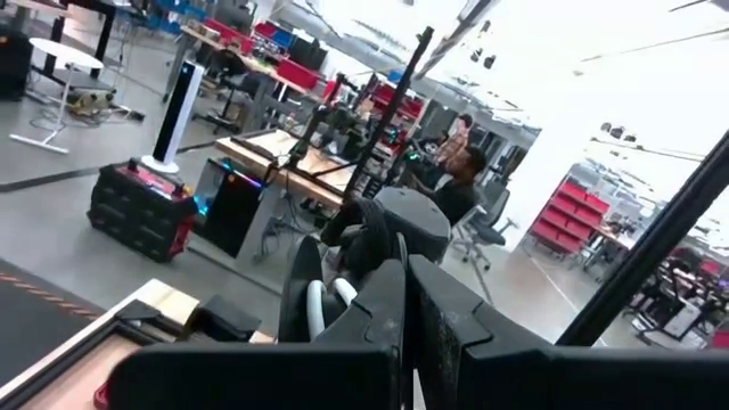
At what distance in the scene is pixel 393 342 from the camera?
0.198 feet

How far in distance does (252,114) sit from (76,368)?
4493 mm

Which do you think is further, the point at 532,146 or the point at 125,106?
the point at 532,146

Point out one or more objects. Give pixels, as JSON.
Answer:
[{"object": "white cord", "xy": [313, 310]}]

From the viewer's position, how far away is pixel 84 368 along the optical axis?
61.1 centimetres

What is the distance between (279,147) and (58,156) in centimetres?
163.0

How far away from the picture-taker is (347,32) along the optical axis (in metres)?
5.058

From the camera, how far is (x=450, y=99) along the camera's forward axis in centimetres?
511.8

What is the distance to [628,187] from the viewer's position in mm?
4822

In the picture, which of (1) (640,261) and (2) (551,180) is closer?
(1) (640,261)

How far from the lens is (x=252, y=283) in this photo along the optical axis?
2.343 m

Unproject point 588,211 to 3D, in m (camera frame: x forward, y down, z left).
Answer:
(5.114, 0.045, -3.095)

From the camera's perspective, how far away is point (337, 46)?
200.74 inches

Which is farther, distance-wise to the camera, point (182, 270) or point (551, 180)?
point (551, 180)

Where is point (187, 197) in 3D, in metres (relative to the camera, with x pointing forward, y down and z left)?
(2.083, -0.059, 1.018)

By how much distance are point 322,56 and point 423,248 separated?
532.9 cm

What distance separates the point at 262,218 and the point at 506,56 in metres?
4.103

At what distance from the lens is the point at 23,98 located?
10.325 ft
